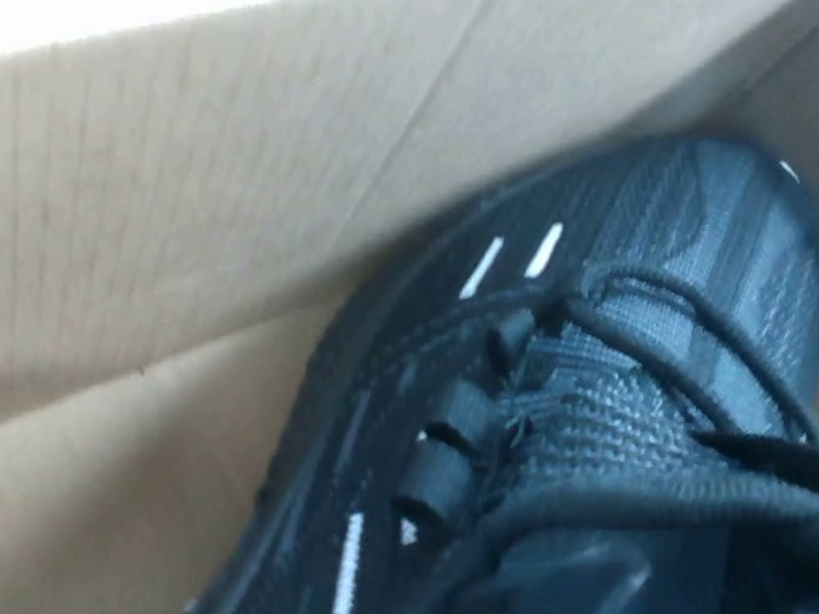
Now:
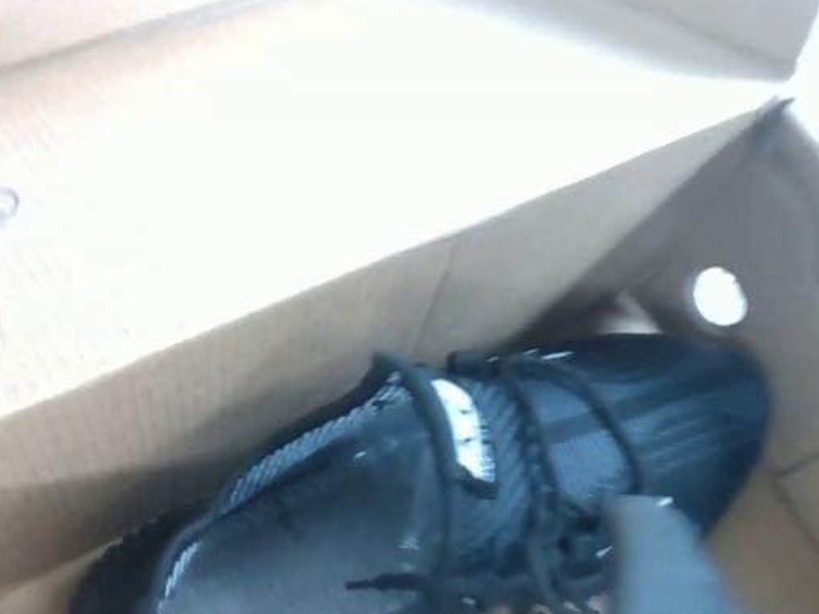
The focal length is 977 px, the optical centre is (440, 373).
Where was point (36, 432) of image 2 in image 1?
out of view
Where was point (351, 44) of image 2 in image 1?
out of view
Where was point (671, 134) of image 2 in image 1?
out of view
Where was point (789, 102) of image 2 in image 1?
out of view
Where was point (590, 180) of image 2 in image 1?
out of view
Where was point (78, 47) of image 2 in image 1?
out of view
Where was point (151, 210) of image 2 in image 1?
out of view
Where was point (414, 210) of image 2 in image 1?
out of view
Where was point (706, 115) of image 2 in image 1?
out of view
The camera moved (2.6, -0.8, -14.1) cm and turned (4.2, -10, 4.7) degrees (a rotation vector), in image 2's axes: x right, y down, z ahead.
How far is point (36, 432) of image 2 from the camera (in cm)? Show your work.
Same point in image 1: out of view, so can't triangulate
Depth ≈ 25.5 cm
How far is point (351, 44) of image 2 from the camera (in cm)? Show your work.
Same point in image 1: out of view, so can't triangulate
Depth ≈ 38.8 cm
